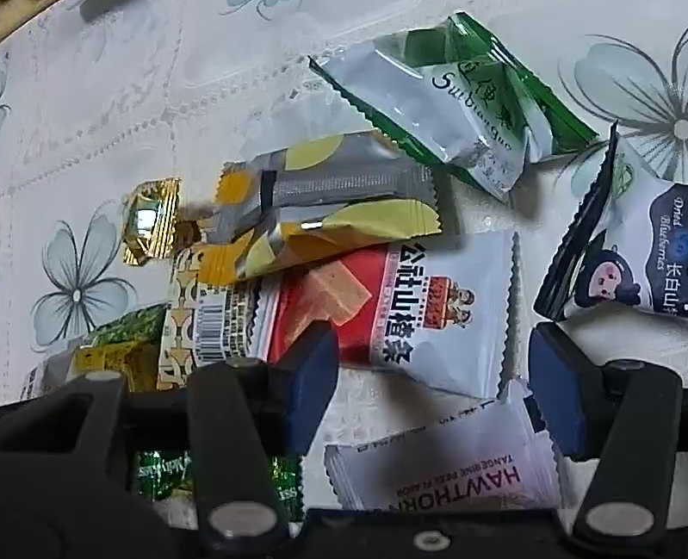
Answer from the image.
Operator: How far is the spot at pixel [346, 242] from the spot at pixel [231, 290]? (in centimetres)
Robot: 4.5 cm
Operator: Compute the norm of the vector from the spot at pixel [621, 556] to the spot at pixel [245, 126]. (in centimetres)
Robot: 21.8 cm
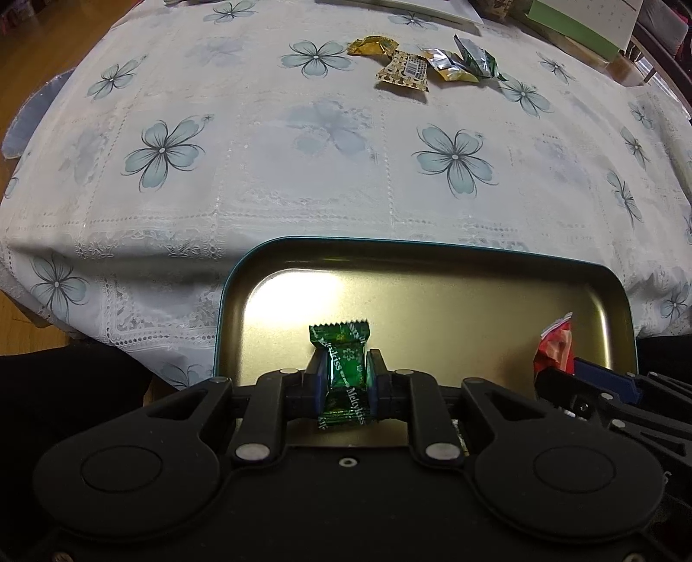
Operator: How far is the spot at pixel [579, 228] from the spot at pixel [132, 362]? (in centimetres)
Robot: 45.6 cm
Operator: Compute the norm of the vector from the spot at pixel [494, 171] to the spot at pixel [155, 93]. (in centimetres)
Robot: 34.6 cm
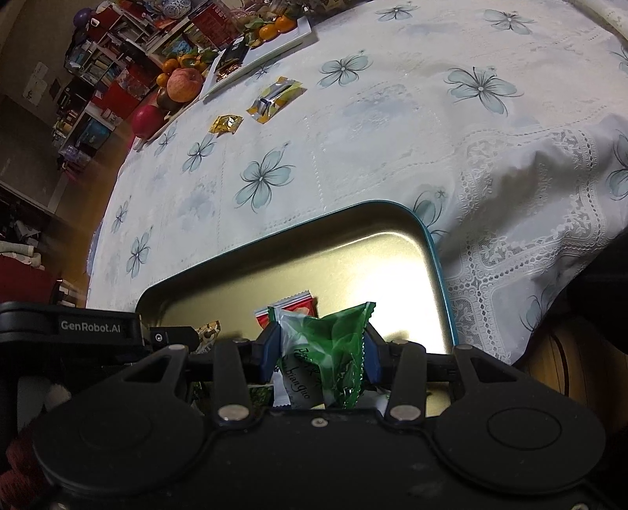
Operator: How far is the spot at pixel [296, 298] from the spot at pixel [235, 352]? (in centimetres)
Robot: 13.1 cm
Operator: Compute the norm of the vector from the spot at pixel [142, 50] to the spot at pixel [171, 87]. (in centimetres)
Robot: 241.9 cm
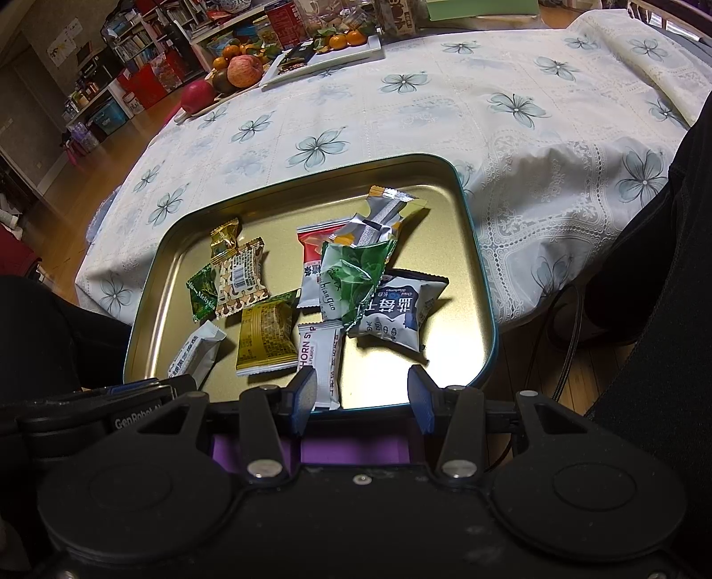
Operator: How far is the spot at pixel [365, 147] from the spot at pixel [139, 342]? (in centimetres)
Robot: 32.0 cm
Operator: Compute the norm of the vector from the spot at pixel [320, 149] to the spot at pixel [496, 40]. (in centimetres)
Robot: 44.0 cm
